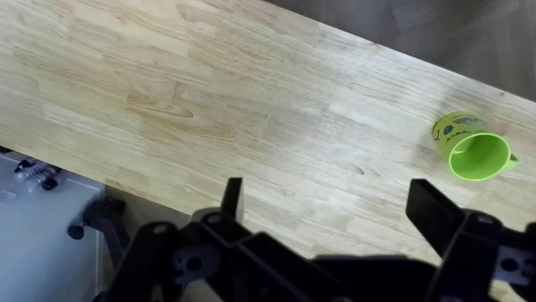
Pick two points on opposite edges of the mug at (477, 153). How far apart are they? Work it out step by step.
Physical size ≈ 12.3 cm
Opposite edges: (449, 114), (493, 176)
Size in pixels = √((493 − 449)² + (176 − 114)²) = 76 px
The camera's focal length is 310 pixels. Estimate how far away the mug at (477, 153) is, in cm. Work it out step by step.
Distance from the camera = focal length × physical size ÷ size in pixels = 310 × 12.3 ÷ 76 = 50.2 cm
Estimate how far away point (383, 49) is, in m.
0.520
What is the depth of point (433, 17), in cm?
110.9
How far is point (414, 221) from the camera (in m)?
0.155
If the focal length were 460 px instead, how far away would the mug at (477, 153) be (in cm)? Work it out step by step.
Distance from the camera = focal length × physical size ÷ size in pixels = 460 × 12.3 ÷ 76 = 74.4 cm
